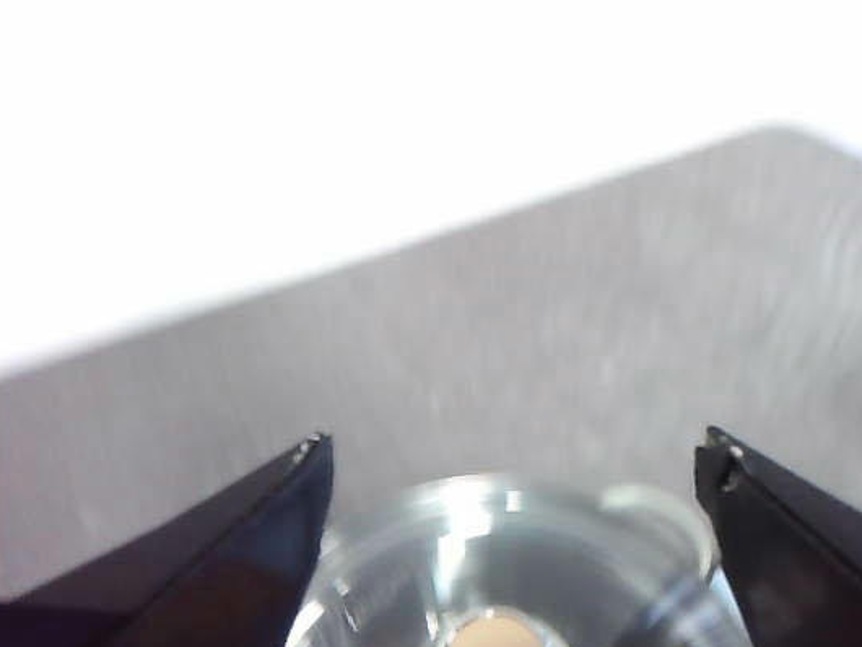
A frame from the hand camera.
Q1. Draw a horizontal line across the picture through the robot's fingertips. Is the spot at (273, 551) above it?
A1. No.

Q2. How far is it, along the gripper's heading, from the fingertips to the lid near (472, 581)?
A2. 7.6 inches.

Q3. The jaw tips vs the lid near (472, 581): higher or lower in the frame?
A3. Higher.

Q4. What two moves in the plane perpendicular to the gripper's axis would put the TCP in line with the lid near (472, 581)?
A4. Left: 0.9 inches; down: 7.7 inches.

